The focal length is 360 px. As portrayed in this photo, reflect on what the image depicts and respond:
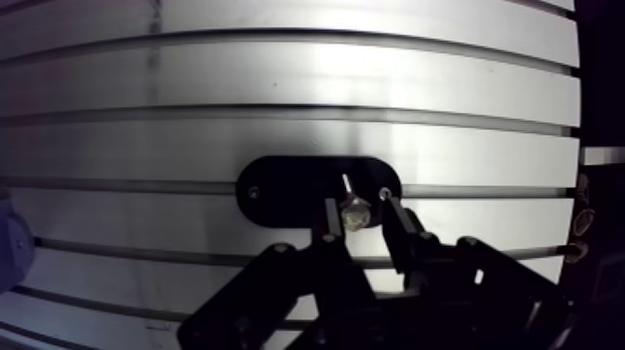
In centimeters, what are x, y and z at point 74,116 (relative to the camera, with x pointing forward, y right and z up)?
(22.5, -16.7, 4.6)

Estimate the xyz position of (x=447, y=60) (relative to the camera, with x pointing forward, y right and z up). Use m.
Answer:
(0.217, 0.100, 0.080)

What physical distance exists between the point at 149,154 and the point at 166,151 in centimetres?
1.3

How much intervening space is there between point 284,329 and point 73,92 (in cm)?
23.4

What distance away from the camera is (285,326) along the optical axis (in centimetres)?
24.8

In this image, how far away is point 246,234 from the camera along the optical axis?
234 millimetres

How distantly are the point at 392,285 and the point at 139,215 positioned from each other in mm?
186

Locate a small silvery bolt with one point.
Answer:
[352,213]

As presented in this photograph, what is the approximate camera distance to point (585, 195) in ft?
0.77

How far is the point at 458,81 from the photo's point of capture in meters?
0.22

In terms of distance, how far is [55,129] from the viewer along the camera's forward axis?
0.728ft

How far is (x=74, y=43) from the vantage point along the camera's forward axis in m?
0.21

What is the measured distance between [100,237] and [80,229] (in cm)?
2.0

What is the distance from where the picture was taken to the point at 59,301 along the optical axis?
0.805 ft

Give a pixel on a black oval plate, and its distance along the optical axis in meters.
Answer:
[279,191], 0.220 meters

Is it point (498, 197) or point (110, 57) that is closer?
point (110, 57)

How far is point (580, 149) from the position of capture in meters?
0.23
